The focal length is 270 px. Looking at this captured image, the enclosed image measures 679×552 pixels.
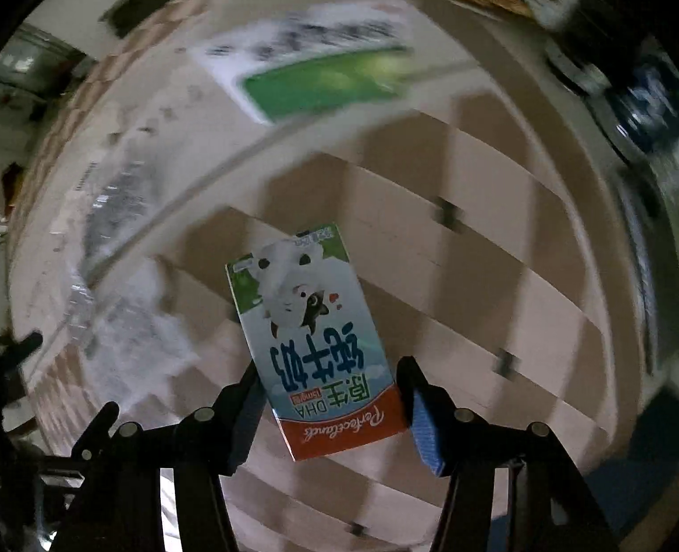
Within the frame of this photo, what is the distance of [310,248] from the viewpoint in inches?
4.36

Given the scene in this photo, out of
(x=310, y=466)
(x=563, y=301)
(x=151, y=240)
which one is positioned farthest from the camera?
(x=151, y=240)

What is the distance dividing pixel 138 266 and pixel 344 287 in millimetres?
165

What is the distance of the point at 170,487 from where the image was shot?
14.6 centimetres

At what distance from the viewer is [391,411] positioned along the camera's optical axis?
92 mm

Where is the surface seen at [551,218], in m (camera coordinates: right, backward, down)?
(0.125, -0.124, -0.036)

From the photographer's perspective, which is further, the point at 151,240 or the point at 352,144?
the point at 151,240

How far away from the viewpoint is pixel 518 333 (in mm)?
126

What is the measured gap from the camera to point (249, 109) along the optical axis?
152 mm

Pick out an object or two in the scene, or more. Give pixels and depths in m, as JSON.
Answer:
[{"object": "milk carton", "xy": [313, 340], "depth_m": 0.100}]

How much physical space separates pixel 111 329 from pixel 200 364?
0.346 feet

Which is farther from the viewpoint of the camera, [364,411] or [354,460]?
[354,460]

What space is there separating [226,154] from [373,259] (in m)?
0.12

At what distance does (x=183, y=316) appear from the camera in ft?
0.52

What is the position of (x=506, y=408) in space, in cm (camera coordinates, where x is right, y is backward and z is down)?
(9.8, -12.5, 7.6)

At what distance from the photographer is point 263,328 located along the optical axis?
10.3cm

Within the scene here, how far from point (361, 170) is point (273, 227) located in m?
0.06

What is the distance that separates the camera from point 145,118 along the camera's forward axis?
175 millimetres
